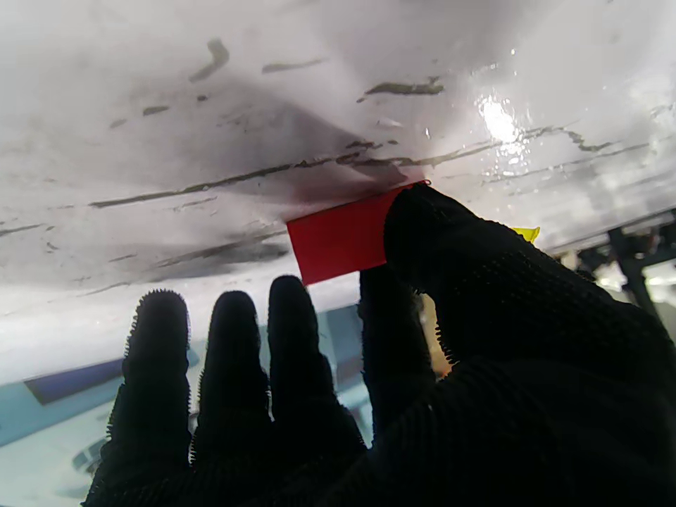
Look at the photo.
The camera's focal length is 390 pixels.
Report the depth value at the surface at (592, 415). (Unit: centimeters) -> ~4.7 centimeters
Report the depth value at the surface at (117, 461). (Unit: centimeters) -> ~9.6 centimeters
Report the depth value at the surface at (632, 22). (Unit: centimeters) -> ~6.5 centimeters
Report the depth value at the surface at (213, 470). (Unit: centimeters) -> ~8.8 centimeters
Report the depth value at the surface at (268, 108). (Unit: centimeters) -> ~5.9 centimeters
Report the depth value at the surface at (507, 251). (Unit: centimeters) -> ~6.8 centimeters
